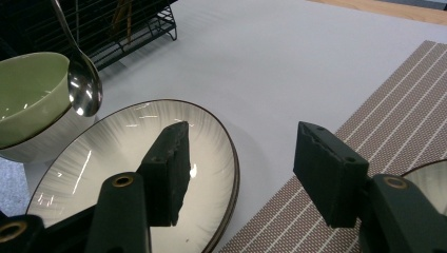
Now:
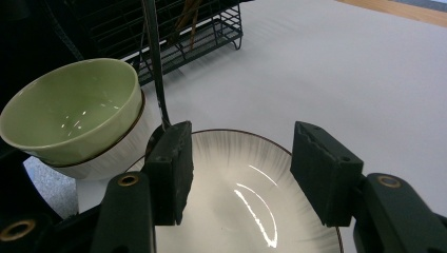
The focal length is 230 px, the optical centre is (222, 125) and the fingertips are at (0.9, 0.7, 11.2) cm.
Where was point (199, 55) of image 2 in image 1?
[138, 46]
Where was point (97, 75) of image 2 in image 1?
[32, 68]
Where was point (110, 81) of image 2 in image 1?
[46, 73]
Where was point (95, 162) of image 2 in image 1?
[37, 141]
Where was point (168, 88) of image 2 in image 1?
[111, 79]
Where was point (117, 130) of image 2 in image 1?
[53, 110]
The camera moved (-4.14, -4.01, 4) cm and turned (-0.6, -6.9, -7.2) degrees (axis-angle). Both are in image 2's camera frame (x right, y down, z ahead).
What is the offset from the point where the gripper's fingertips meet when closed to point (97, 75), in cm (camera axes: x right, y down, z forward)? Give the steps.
Same point in image 1: (32, 68)
Lens distortion: small
With the camera's turn undone = (32, 68) rotated by (0.6, 6.9, 7.2) degrees = (82, 50)
Shift in y = 50 - 75 = -25 px
Pixels from centre = 50 - 125 = -75 px
Depth = (focal length * move down - pixels from centre * move ahead) / shift = (230 * (-4.01) - (-75) * 4) / (-25) = (-922.3 - (-300)) / (-25) = -622.3 / (-25) = 24.9 cm
Right of the camera: about -13.7 cm
Down from the camera: about -5.5 cm
From the fingertips = (right, down, depth) - fingertips = (-13.7, -5.5, 24.9) - (0.9, 0.7, 11.2) = (-14.6, -6.2, 13.7) cm
Would the fingertips close on that exact spot? no
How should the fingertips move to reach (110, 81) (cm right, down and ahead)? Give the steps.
Same point in image 1: (46, 73)
Lens distortion: small
With the camera's turn undone = (46, 73) rotated by (0.6, 6.9, 7.2) degrees = (93, 56)
Shift in y = 56 - 81 = -25 px
Pixels from centre = 56 - 125 = -69 px
Depth = (focal length * move down - pixels from centre * move ahead) / shift = (230 * (-4.01) - (-69) * 4) / (-25) = (-922.3 - (-276)) / (-25) = -646.3 / (-25) = 25.9 cm
Right of the camera: about -12.7 cm
Down from the camera: about -5.0 cm
From the fingertips = (right, down, depth) - fingertips = (-12.7, -5.0, 25.9) - (0.9, 0.7, 11.2) = (-13.6, -5.7, 14.7) cm
Would the fingertips close on that exact spot? no
